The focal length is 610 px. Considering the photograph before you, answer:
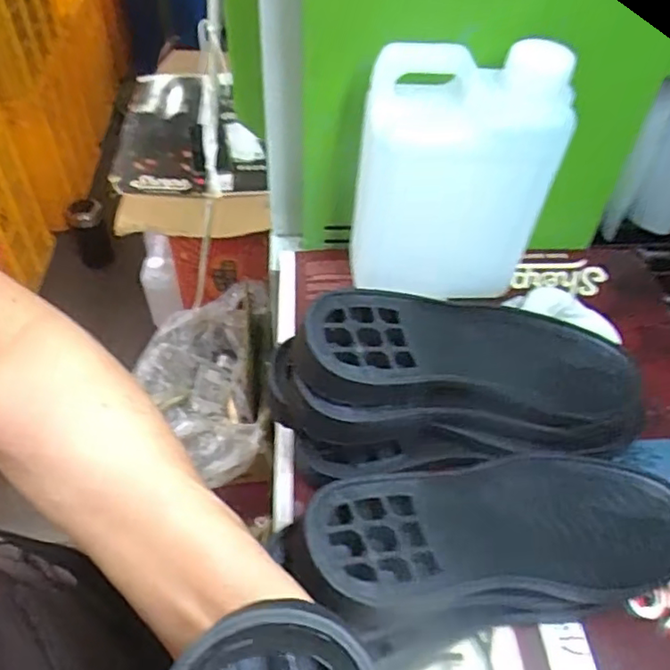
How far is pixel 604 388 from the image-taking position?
0.417m

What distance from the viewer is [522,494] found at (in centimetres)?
35.1

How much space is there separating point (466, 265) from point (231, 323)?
2.780 feet

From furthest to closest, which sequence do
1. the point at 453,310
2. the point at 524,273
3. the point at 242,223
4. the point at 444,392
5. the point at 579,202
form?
the point at 242,223 → the point at 579,202 → the point at 524,273 → the point at 453,310 → the point at 444,392

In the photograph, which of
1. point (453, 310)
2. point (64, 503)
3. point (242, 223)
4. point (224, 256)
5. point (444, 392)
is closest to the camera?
point (64, 503)

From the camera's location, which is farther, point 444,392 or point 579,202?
point 579,202

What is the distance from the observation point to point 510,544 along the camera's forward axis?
0.323 metres

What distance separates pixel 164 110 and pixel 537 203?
1.337 m

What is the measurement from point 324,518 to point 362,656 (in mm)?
120

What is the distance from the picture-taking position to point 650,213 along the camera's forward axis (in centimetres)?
55.7

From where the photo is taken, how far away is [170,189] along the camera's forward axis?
3.998 feet

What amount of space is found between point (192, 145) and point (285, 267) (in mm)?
897

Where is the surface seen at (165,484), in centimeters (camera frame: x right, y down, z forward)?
(-7.4, 6.5, 26.7)

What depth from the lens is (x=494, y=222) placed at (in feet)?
1.474

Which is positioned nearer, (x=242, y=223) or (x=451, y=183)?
(x=451, y=183)

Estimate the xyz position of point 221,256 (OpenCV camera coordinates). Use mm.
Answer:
(-239, -166, 1286)

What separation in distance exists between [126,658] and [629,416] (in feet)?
1.136

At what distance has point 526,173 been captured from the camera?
41.1cm

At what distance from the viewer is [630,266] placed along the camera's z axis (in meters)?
0.560

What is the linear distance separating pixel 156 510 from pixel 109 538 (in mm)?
25

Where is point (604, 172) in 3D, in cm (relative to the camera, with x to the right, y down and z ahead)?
(26.1, -15.8, 59.3)

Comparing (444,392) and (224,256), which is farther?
(224,256)

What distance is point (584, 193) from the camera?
622 mm
